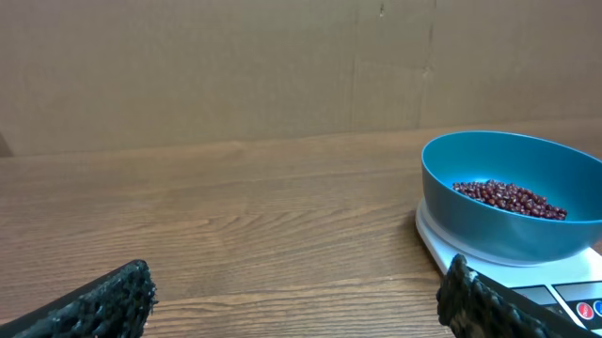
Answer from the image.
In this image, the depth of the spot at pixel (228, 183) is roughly 19 inches.
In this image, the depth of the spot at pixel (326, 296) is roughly 11 inches.
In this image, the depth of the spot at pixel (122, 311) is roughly 3 inches.
